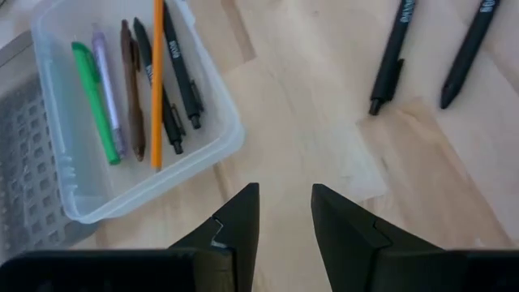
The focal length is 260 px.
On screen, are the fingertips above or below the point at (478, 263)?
above
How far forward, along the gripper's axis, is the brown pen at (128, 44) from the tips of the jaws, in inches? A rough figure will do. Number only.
6
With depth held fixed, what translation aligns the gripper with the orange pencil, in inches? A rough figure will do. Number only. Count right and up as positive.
-4, 1
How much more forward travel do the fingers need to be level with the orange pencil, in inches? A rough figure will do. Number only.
5
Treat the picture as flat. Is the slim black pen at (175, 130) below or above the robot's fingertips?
above
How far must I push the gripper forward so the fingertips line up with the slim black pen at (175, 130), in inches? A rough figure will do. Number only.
4
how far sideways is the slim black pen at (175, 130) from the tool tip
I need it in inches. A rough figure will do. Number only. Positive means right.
-3
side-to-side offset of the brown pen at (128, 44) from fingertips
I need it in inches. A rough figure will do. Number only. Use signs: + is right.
-5
